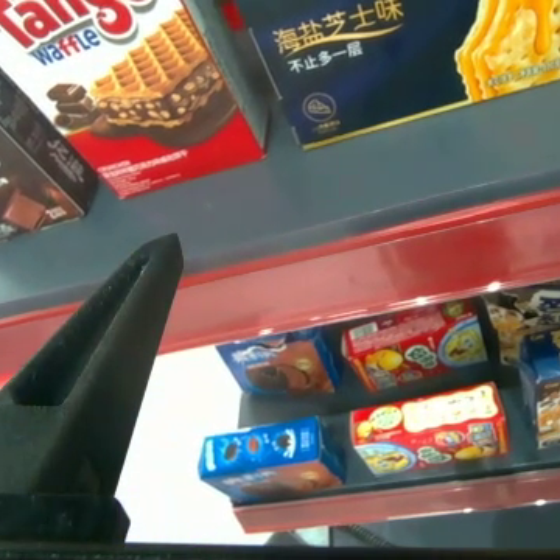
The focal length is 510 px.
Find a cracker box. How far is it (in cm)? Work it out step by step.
Location: (441, 428)
Opposite edges: (355, 447), (504, 416)
Size in the image = sqrt((504 - 355)^2 + (447 - 416)^2) = 152 px
Actual size ≈ 14.4 cm
Depth = focal length * actual size / size in the image = 510 * 14.4 / 152 = 48.3 cm
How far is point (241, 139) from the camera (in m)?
0.251
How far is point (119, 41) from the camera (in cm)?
20.4
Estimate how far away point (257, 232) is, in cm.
23.3
